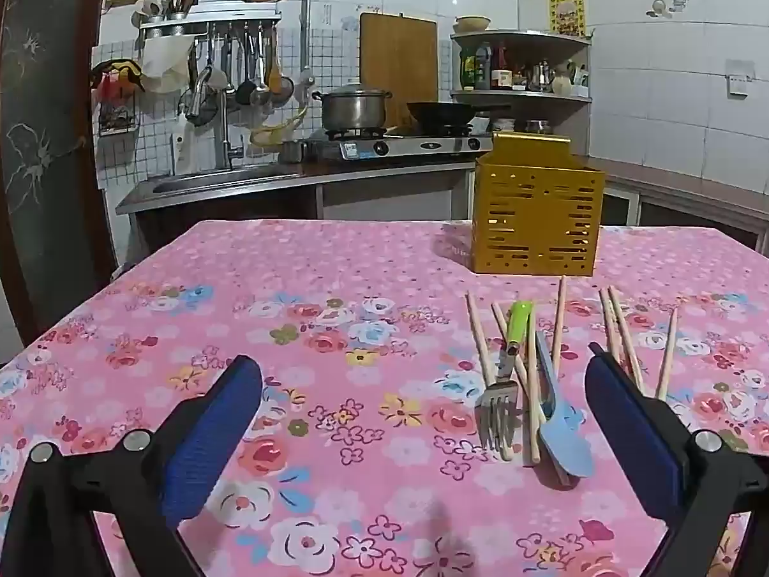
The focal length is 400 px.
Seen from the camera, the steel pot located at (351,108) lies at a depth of 1.355 m.
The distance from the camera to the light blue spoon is 0.201 m.
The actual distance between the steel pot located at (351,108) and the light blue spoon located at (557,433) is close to 1.349 m.
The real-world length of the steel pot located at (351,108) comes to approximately 0.239 m.
